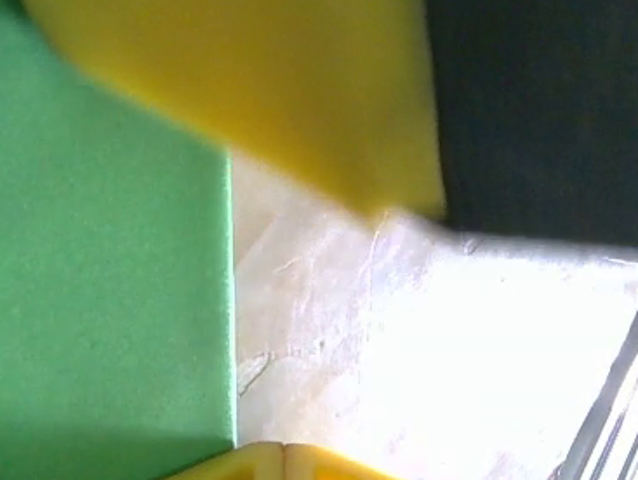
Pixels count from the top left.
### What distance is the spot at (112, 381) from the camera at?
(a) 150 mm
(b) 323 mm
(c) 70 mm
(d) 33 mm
c

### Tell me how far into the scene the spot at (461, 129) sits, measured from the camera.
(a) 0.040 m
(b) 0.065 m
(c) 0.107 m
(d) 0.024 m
a

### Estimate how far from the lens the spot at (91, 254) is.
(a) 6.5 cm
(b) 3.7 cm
a

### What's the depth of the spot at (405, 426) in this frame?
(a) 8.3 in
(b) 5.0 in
b

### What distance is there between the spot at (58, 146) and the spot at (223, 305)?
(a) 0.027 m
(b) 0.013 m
a

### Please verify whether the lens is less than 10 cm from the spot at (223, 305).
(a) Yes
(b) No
a

